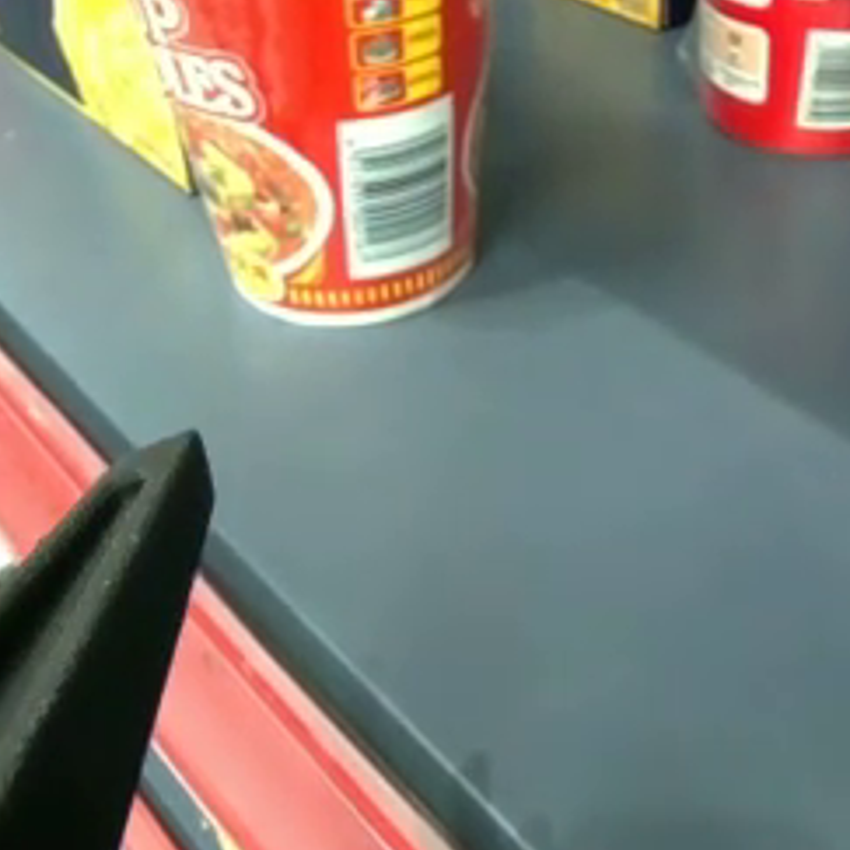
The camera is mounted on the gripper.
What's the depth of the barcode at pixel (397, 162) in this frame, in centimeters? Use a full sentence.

The camera sees the barcode at pixel (397, 162) at a depth of 24.2 centimeters.

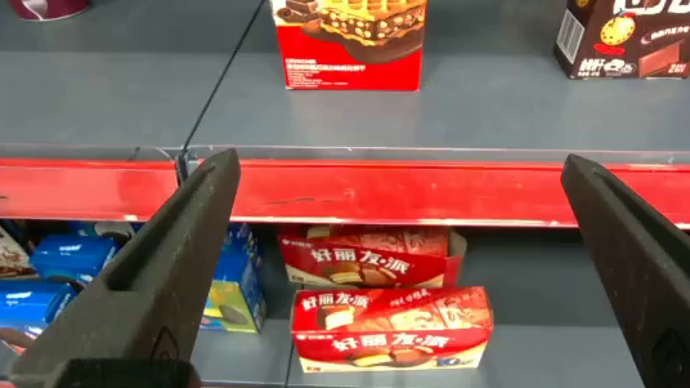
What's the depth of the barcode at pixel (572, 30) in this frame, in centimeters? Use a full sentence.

The camera sees the barcode at pixel (572, 30) at a depth of 30.1 centimeters.

